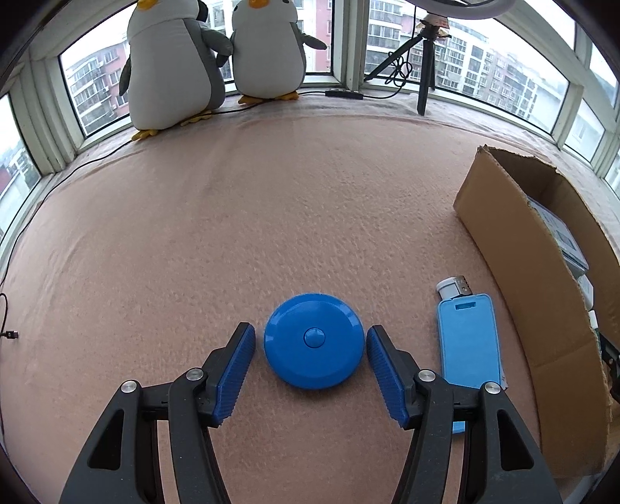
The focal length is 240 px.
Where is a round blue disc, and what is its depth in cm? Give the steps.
Position in the image: (313, 335)
Edges: (264, 341), (364, 341)
Span in pixels = 364 - 264 = 100 px
Physical span ~ 4.7 cm
Distance from the camera = focal length * physical span / span in pixels = 240 * 4.7 / 100 = 11.3 cm
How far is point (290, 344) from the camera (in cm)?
10.4
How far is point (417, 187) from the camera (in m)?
0.198
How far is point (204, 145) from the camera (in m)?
0.249
